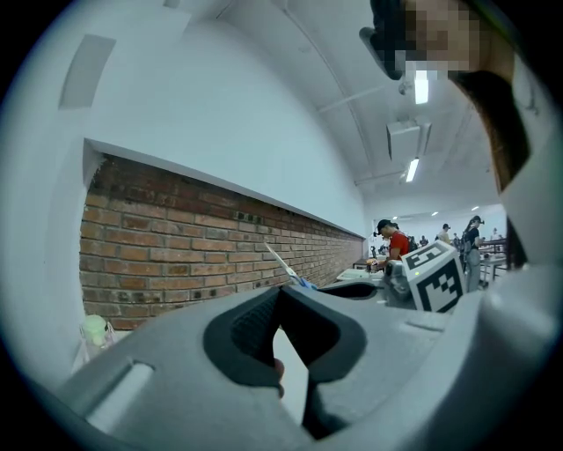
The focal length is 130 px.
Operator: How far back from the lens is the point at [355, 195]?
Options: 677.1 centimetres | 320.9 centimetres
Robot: 320.9 centimetres
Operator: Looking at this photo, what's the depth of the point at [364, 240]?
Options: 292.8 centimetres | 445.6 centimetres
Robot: 445.6 centimetres
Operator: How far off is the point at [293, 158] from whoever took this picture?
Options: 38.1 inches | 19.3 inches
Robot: 38.1 inches
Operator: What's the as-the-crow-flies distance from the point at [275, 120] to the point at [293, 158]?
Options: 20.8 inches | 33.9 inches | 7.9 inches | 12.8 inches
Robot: 12.8 inches
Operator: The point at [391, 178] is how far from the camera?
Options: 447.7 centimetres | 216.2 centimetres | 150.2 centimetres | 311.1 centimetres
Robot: 311.1 centimetres
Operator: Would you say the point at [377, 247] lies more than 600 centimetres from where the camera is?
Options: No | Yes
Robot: No
